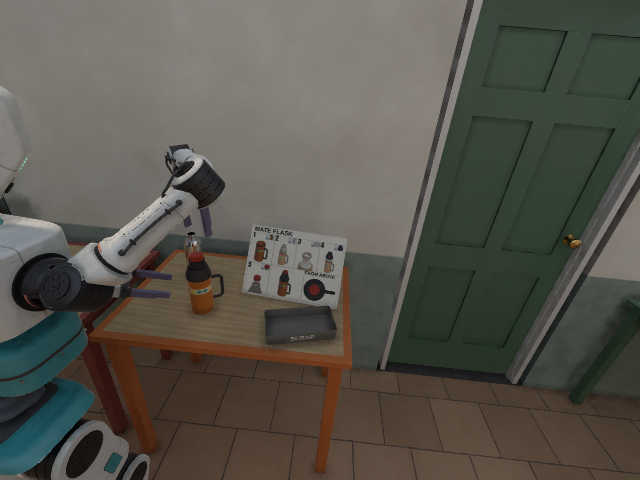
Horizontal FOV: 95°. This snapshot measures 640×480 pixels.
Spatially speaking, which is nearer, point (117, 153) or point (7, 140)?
point (7, 140)

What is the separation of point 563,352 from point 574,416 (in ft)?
1.251

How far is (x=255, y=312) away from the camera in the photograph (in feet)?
3.920

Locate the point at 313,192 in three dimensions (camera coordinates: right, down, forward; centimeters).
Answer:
(-3.1, -22.5, 140.4)

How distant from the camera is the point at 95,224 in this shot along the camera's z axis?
1.558 m

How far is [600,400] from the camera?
1.866m

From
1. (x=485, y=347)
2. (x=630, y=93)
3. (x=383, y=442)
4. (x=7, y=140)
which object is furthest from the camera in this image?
(x=485, y=347)

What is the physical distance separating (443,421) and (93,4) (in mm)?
2518

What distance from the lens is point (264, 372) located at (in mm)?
1848

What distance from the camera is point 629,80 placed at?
1.197 meters

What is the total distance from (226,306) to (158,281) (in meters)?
0.365

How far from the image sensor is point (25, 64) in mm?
1228

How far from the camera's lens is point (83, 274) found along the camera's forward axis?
554mm

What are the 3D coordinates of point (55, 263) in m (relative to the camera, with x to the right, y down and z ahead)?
(-0.509, 0.045, 0.570)

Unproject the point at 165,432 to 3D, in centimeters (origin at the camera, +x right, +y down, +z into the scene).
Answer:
(-78.0, 97.2, 149.4)

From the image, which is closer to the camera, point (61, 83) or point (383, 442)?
point (61, 83)

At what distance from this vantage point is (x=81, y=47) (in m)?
1.187

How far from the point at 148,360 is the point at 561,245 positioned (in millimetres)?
2456

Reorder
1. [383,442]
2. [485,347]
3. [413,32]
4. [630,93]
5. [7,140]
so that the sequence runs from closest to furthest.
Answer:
[7,140], [413,32], [630,93], [383,442], [485,347]

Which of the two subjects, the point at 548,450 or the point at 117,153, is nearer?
the point at 117,153

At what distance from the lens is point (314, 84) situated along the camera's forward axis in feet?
3.922

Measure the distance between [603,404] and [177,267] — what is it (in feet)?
8.664

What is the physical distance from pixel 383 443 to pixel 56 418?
4.642 ft
